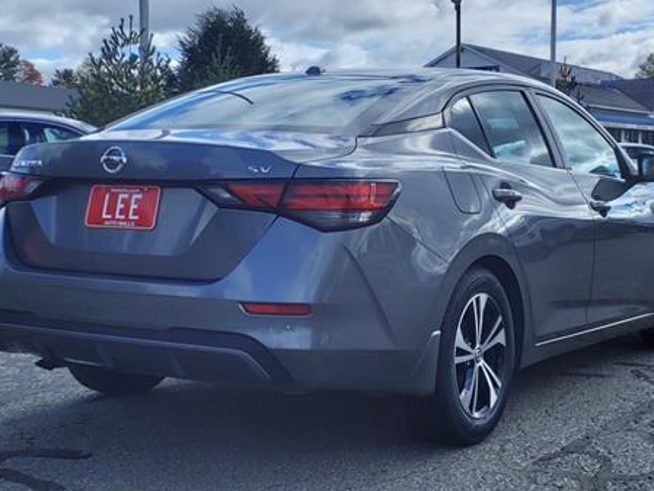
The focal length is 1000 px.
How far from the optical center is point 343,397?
489 cm

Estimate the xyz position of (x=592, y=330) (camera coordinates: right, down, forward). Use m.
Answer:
(1.32, 0.42, 4.99)

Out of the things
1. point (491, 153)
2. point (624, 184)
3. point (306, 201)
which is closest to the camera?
point (306, 201)

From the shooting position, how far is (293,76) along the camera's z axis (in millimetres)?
4810

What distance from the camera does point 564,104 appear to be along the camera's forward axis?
5.36m

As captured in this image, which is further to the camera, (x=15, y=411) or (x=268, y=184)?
(x=15, y=411)

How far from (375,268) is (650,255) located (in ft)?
8.47

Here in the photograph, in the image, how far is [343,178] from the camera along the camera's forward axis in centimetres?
348

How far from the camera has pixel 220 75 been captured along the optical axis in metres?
21.1

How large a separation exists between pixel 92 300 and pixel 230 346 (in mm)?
578

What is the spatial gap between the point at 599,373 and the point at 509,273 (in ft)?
5.04

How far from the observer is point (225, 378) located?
11.5ft

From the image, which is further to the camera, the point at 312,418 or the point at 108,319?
the point at 312,418

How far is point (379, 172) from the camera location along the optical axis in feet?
11.8

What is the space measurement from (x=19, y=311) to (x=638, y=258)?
325cm

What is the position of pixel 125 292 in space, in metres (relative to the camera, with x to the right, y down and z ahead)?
(-0.71, 0.16, 3.58)

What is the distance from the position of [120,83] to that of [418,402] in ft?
53.8

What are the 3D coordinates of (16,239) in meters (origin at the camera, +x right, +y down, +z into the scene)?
(-1.21, -0.02, 3.95)

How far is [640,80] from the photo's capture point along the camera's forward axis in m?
74.2

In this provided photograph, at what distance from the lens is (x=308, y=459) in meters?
3.96

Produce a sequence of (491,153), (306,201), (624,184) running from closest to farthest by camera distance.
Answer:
(306,201), (491,153), (624,184)

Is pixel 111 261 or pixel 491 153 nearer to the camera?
pixel 111 261

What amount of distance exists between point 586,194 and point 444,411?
1636 mm
